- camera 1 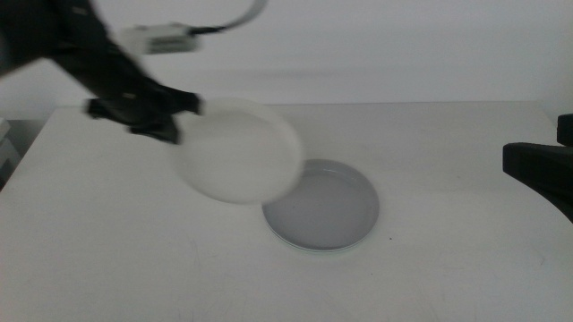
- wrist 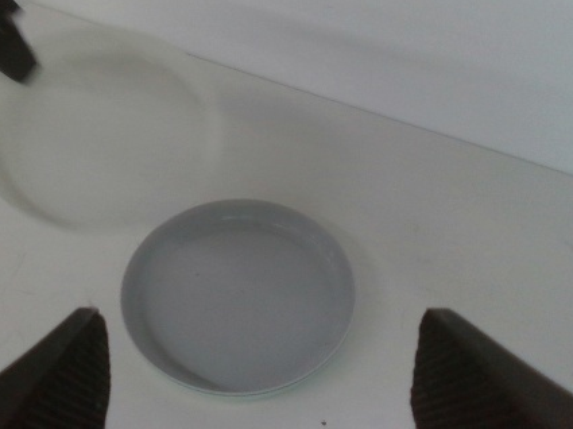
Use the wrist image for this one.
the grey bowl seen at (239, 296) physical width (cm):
19
